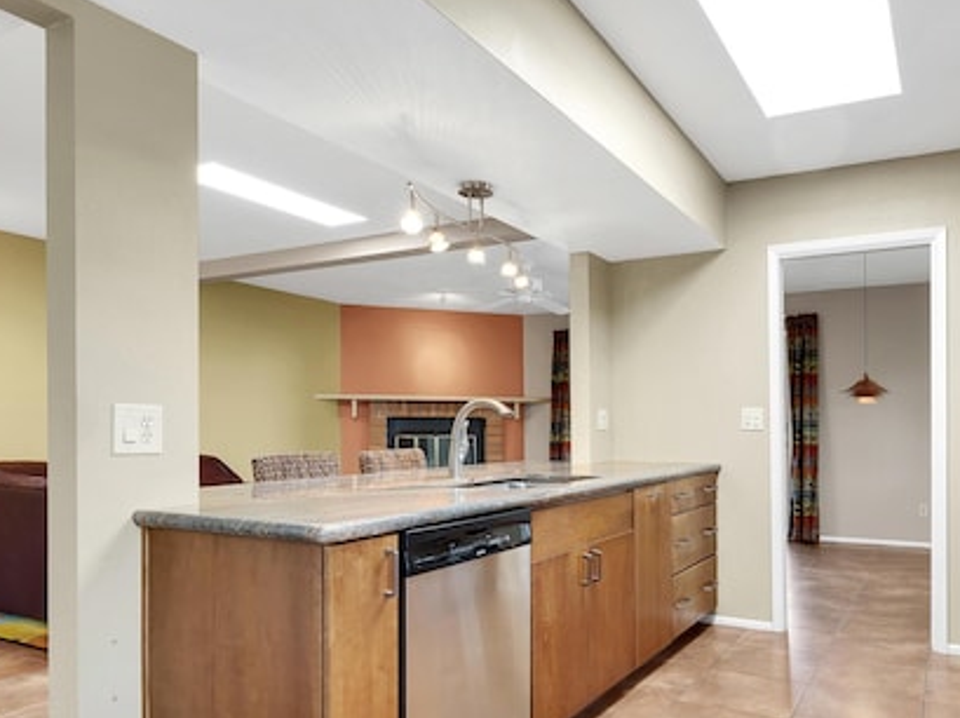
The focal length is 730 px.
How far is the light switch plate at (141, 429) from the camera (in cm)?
171.5
